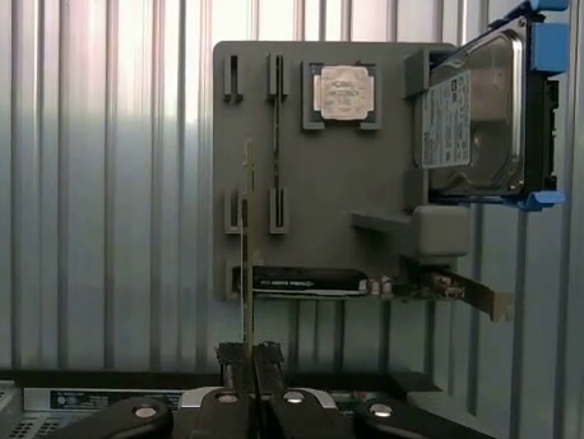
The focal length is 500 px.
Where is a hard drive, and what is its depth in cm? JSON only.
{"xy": [485, 120], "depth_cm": 30.9}
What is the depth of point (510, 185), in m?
0.29
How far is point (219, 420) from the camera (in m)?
0.10
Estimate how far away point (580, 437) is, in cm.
44.4
